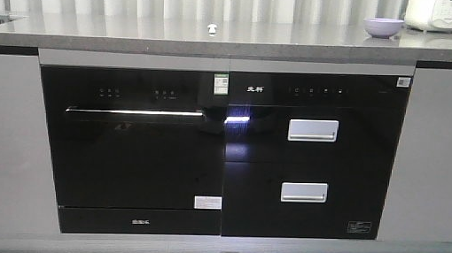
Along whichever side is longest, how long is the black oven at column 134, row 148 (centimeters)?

Best guess, 116.2 centimeters.

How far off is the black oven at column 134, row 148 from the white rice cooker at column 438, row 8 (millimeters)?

Looks like 1276 millimeters.

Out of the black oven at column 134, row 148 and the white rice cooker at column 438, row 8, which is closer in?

The black oven, I think.

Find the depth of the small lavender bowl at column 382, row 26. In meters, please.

Somewhere near 1.507 meters.

